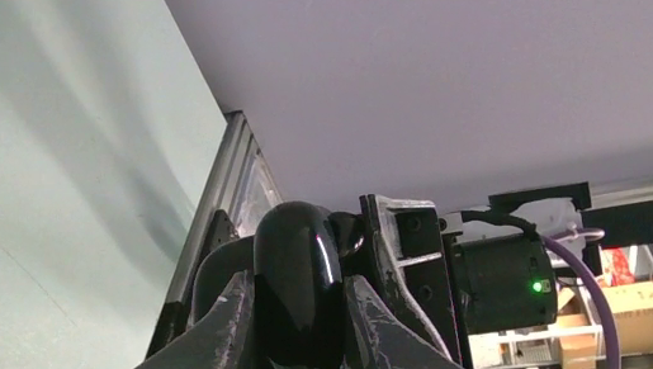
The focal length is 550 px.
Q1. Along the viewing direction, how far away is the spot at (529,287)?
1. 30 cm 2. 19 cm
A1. 1.

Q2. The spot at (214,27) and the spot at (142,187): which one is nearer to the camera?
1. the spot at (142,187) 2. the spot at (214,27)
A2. 1.

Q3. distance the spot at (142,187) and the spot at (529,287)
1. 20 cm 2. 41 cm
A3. 2.

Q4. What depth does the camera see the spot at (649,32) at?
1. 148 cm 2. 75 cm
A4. 2.

